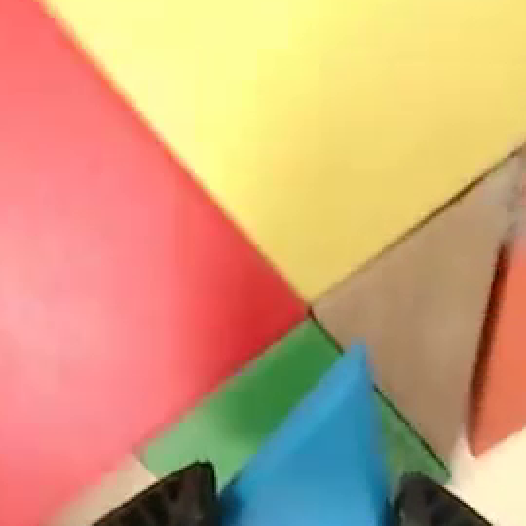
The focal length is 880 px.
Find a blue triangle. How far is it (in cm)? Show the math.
Pixel: (308, 517)
Opposite edges: (222, 514), (387, 498)
Size in pixels = sqrt((387 - 222)^2 + (514 - 498)^2) = 166 px
True size: about 2.3 cm
Depth = focal length * true size / size in pixels = 880 * 2.3 / 166 = 12.2 cm
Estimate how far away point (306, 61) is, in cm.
11.2
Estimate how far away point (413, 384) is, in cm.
13.1
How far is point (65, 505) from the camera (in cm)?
14.2
